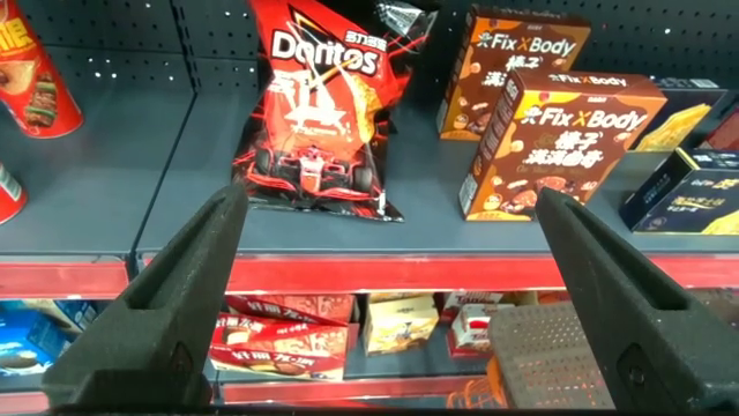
Find the depth of pixel [103, 187]. -> 42 centimetres
Check whether the distance from the camera to the racing-car chip bag at [318, 116] exceeds 20 centimetres. Yes or no? -> Yes
Depth check: is pixel [165, 32] in front of pixel [275, 276] from the camera's point of view? Yes or no? -> No
How far does pixel [507, 321] lie from the point of view of this shot? -> 43 centimetres
Pixel [475, 51] vs pixel [292, 370], which is nearer the lens? -> Pixel [475, 51]
please estimate depth for pixel [516, 150] -> 36 centimetres
